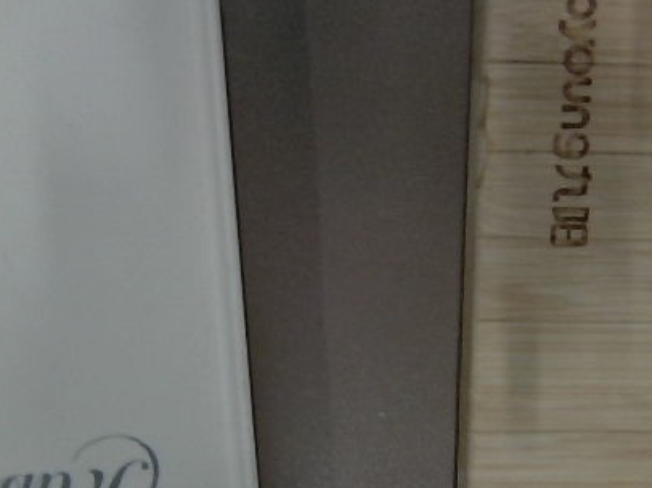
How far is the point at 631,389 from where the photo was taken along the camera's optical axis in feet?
0.66

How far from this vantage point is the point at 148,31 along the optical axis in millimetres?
204

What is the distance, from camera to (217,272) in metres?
0.21

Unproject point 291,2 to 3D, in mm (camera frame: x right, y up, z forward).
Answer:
(-9, 66, 205)

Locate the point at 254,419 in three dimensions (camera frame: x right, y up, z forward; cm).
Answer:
(-2.1, -5.2, 21.6)

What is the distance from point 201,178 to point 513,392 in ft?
0.34

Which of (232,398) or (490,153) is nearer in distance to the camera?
(490,153)

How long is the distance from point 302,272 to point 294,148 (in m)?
0.04

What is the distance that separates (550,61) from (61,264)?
0.14 metres

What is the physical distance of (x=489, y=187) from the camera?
194 mm

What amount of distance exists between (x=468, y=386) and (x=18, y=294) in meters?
0.13

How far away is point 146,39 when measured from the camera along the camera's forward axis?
204mm

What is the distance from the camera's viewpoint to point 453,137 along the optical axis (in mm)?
209

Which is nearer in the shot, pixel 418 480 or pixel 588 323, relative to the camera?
pixel 588 323

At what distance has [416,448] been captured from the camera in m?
0.22

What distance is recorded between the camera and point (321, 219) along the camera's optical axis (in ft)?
0.69

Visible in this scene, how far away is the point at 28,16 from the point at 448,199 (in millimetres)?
125

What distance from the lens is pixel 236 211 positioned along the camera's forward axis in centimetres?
21.0

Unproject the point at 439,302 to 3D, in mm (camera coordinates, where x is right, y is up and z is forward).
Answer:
(33, -17, 213)

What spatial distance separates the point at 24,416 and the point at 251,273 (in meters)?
0.08
